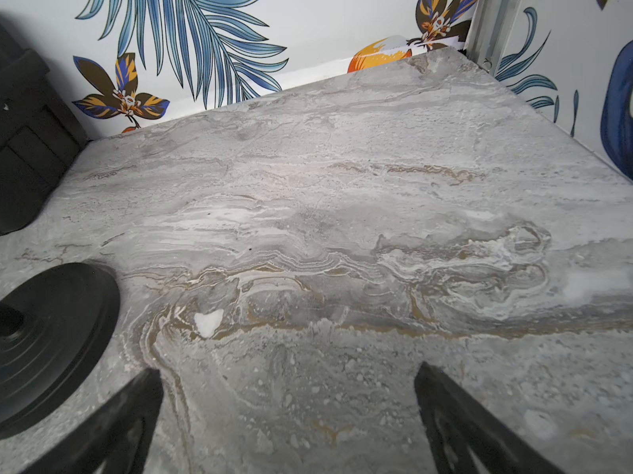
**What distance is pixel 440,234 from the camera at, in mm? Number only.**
199

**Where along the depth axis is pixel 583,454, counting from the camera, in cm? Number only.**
12.2

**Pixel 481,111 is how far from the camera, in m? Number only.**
0.288

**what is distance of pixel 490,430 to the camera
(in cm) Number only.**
7.0

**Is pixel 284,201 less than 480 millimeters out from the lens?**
yes

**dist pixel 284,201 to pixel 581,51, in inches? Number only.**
12.0

